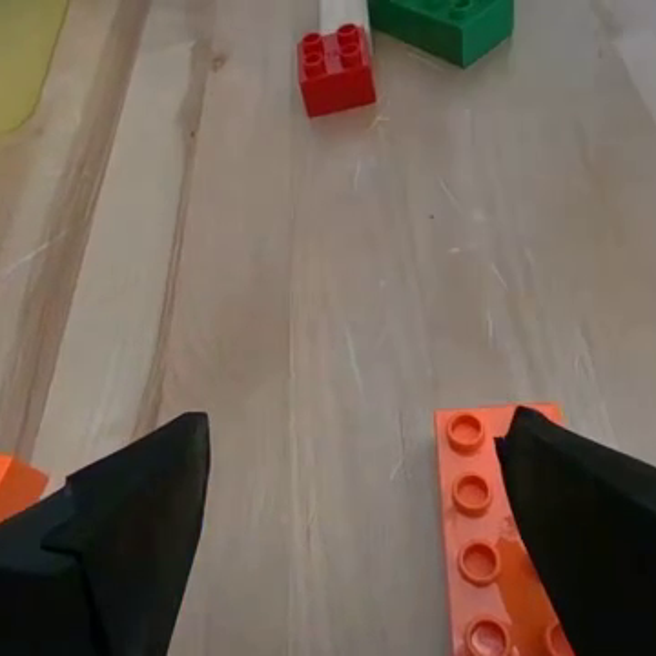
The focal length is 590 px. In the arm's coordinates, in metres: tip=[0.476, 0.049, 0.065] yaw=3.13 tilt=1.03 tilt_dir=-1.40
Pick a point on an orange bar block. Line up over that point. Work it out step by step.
Orange bar block: at (498, 602)
Where the gripper would land: (411, 538)
Offset right in the picture ~ 0.020 m
Offset up in the picture ~ -0.021 m
Picture right, in the arm's axes = (cos(yaw), sin(yaw)) = (cos(3.13), sin(3.13)) = (-1.000, 0.012)
Picture up, in the arm's axes = (-sin(yaw), cos(yaw)) = (-0.012, -1.000)
Move = offset right * picture right + offset up * picture up = 0.020 * (-1.000, 0.012) + (-0.021) * (-0.012, -1.000) = (-0.020, 0.021) m
Target = tip + move = (0.476, 0.049) + (-0.020, 0.021) = (0.456, 0.070) m
Length of the move = sqrt((-0.020)**2 + 0.021**2) = 0.029 m
Lined up already (within 0.02 m)? 0.029 >= 0.02, so no
